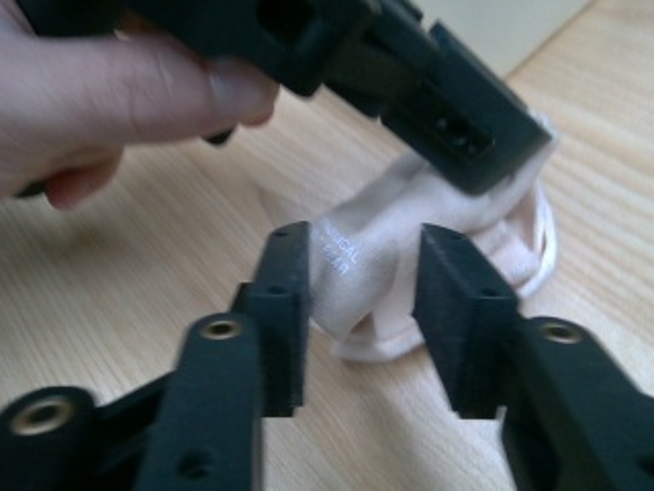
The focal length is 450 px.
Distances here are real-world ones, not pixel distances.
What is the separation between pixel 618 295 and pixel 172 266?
150mm

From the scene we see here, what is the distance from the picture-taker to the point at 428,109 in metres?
0.101

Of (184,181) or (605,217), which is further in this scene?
(184,181)

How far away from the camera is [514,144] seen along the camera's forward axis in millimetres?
107

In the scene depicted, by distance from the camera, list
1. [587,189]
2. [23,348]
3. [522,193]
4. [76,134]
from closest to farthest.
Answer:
[76,134] → [522,193] → [23,348] → [587,189]

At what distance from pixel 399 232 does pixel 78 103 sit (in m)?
0.073

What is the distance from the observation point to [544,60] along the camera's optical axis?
21.4 cm

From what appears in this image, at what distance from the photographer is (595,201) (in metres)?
0.163

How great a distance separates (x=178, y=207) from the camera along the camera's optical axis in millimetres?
176

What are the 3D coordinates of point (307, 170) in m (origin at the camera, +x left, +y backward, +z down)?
(0.008, -0.182, -0.031)

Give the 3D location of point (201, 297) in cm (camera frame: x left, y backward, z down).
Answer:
(4.3, -15.2, 1.8)

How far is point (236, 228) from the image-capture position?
0.168 metres

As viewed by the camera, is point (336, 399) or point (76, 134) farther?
point (336, 399)

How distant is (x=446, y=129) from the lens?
0.343ft

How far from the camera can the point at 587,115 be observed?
7.46 inches

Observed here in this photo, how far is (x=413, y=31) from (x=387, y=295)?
5.4 cm

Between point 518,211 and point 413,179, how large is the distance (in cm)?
3.7

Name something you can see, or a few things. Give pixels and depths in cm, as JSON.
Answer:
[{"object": "cloth", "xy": [387, 205], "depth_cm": 11.0}]
